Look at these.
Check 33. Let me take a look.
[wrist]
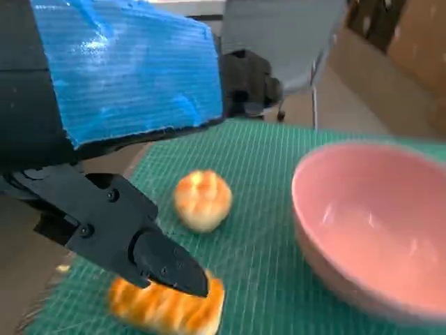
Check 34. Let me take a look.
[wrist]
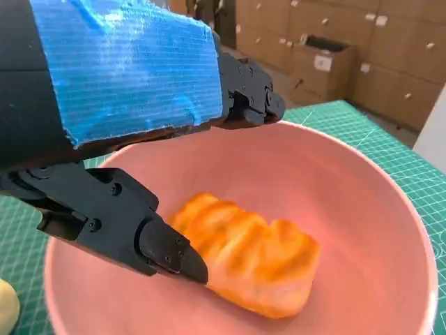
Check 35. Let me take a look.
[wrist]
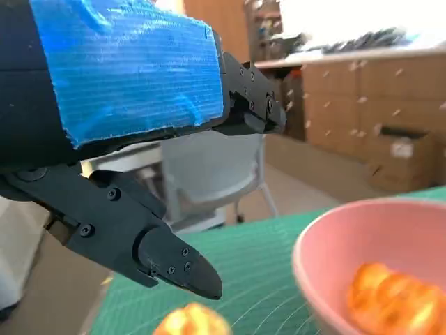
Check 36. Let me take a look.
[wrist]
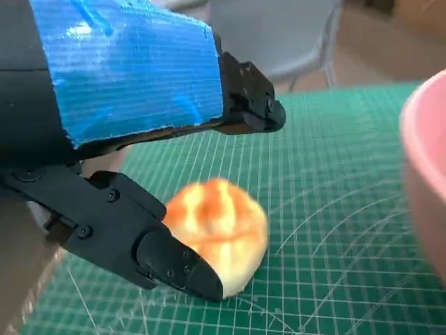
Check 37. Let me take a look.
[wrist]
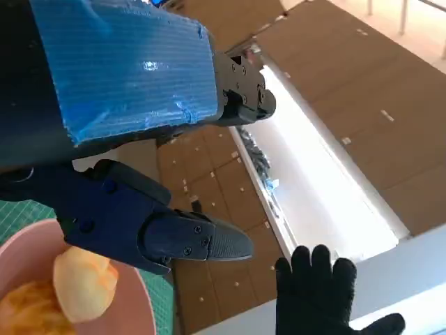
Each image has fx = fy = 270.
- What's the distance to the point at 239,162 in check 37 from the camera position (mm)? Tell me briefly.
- Maybe 2145 mm.
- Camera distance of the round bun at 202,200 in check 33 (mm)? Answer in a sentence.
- It's 330 mm away.
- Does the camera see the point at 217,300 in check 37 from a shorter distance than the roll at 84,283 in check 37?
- No.
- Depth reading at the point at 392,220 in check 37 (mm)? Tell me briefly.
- Somewhere near 1643 mm.
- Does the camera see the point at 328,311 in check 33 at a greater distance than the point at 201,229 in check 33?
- No.
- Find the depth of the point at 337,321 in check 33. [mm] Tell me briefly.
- 270 mm, roughly.
